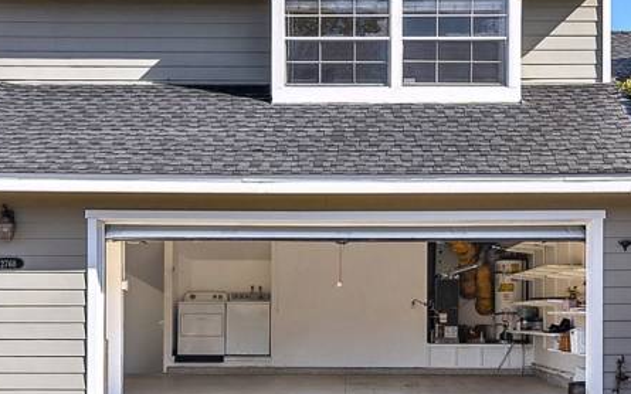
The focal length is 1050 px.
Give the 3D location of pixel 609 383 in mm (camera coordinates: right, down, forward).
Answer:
(2845, 1804, 10362)

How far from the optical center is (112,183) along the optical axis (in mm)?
9945

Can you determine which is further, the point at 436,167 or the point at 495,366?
the point at 495,366

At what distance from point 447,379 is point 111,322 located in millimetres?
5022

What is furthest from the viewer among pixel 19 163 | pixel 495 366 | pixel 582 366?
pixel 495 366

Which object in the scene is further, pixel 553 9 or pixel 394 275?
pixel 394 275

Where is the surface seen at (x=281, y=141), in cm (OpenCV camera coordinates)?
(-35, -57, 1066)

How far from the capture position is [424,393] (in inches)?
503

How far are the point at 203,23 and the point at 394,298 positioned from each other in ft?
18.7

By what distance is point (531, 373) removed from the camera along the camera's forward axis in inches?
595

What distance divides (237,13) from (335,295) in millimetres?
5341

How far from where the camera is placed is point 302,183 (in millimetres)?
9960

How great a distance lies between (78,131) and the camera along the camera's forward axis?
10.8 meters

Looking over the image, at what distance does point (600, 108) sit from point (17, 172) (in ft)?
20.1

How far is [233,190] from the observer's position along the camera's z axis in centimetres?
998

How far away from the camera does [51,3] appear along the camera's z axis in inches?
471

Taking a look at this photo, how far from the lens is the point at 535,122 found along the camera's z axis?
11.0m

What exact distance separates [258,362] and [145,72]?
5445 millimetres

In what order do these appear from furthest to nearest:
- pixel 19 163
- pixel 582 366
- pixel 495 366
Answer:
pixel 495 366
pixel 582 366
pixel 19 163

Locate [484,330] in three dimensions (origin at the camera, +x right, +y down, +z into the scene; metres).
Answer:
(2.58, 2.05, 16.29)

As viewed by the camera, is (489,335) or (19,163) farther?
(489,335)

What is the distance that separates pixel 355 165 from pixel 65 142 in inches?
115

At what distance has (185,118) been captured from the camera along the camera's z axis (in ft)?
36.6
